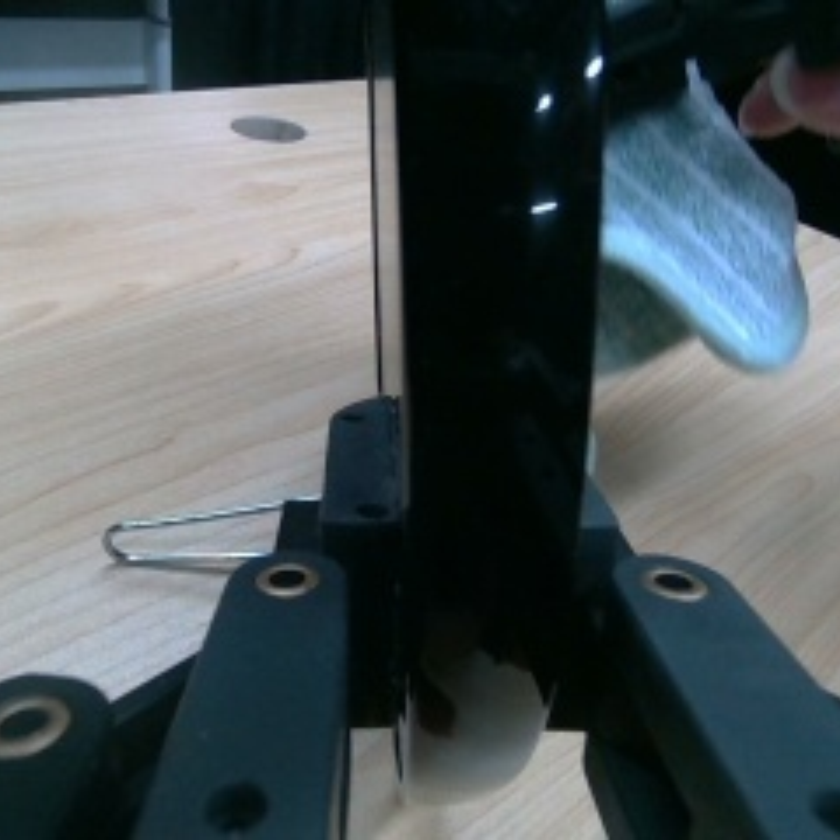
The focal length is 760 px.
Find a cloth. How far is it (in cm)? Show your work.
Location: (701, 278)
Edges: (701, 82), (701, 337)
Size in the image = 337 - 82 = 255 px
Real size ≈ 6.0 cm
Distance from the camera = focal length × real size / size in the image = 760 × 6.0 / 255 = 17.9 cm
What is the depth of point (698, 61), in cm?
16.7
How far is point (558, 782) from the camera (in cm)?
16.9
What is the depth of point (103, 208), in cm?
36.4
